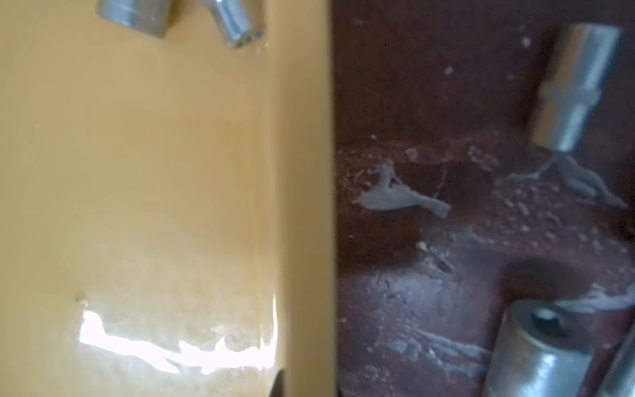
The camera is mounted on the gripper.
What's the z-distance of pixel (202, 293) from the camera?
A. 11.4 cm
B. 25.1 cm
A
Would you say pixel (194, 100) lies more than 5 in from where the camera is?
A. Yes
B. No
B
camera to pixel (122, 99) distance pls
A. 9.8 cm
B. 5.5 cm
A
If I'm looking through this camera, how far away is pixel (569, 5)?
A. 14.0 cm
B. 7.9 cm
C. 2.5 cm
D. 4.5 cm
B
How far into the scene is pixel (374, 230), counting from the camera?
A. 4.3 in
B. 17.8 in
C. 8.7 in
A
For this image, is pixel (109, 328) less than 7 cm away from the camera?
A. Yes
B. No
B
